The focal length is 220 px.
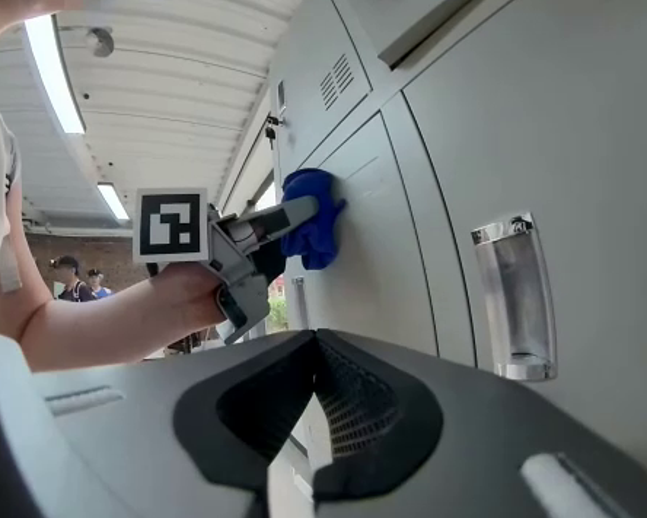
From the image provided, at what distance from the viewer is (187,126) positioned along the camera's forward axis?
176.0cm

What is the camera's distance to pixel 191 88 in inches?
52.81

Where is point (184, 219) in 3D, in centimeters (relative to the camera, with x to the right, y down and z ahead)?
(-11.6, -3.0, 16.2)

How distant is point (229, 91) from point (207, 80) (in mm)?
214

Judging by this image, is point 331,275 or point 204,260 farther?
point 331,275

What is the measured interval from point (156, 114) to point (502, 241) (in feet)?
8.351

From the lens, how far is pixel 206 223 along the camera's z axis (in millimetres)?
170

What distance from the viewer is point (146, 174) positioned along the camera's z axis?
2.345 m

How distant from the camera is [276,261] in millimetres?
263

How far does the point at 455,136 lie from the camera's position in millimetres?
137

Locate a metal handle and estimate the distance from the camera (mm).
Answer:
(509,296), 121 mm

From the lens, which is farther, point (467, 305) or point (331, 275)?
point (331, 275)

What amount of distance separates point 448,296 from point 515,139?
12.1cm

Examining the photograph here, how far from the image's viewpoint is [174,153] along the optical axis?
6.927 ft

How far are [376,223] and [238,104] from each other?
7.122 ft

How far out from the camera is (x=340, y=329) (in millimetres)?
276

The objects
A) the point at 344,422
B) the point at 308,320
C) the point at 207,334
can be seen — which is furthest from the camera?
the point at 207,334

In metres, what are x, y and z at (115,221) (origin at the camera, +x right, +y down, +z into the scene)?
(-3.820, -0.554, 3.092)
